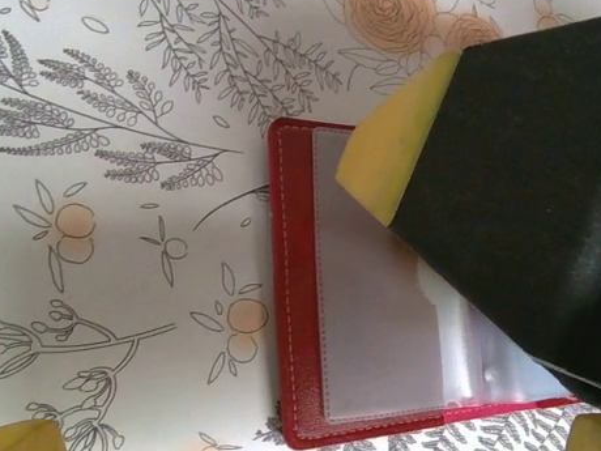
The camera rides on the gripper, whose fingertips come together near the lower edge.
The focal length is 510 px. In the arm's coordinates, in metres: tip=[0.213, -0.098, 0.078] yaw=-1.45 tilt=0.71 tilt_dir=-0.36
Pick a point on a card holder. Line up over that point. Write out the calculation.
Card holder: at (301, 331)
Where the gripper would land: (234, 400)
Offset right in the image: about 0.020 m
Offset up in the image: about 0.021 m
Image right, in the arm's axes = (cos(yaw), sin(yaw)) = (cos(-1.45), sin(-1.45)) = (0.121, -0.993)
Image up, in the arm's axes = (-sin(yaw), cos(yaw)) = (0.993, 0.121)
Move = offset right * image right + offset up * image up = 0.020 * (0.121, -0.993) + 0.021 * (0.993, 0.121) = (0.023, -0.017) m
New position = tip + move = (0.213, -0.098) + (0.023, -0.017) = (0.236, -0.115) m
Length of the move = sqrt(0.023^2 + (-0.017)^2) = 0.029 m
Lined up before the move (within 0.02 m)? 0.029 >= 0.02, so no
